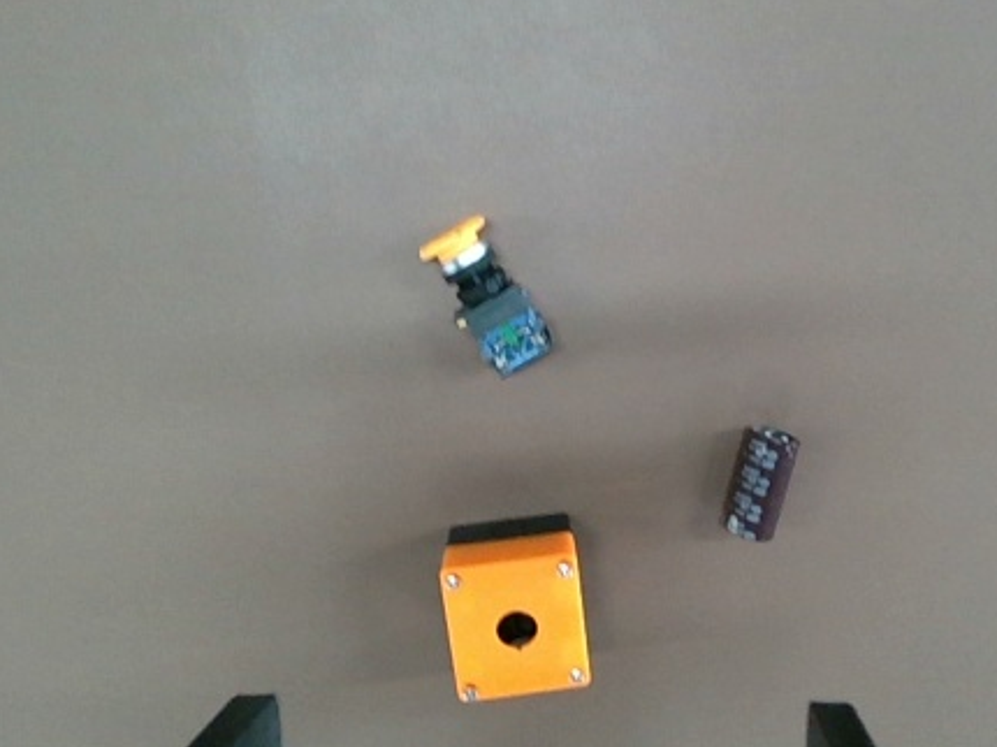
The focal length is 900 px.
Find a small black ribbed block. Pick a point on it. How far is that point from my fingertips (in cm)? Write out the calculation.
Where the fingertips would meet: pixel (551, 724), depth ≈ 16.4 cm
Small black ribbed block: pixel (761, 479), depth ≈ 51.2 cm
Ahead = object depth - fingertip depth = 51.2 - 16.4 = 34.8 cm
Right of the fingertips ≈ 9.7 cm
Down from the fingertips ≈ -1.4 cm
Total distance = √(ahead² + right² + down²) = √(34.8² + 9.7² + (-1.4)²) = 36.2 cm
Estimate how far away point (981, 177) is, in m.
0.507
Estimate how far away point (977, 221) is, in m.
0.513
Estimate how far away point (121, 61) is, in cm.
44.6
